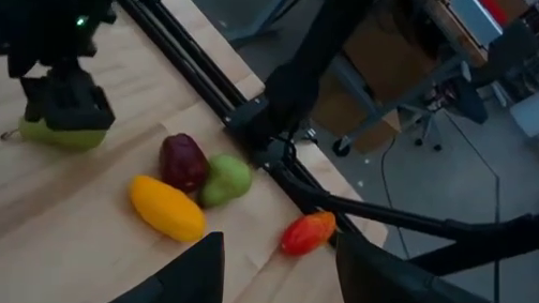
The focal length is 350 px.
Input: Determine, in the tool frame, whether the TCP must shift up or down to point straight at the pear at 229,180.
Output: down
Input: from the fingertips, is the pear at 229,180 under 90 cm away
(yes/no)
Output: yes
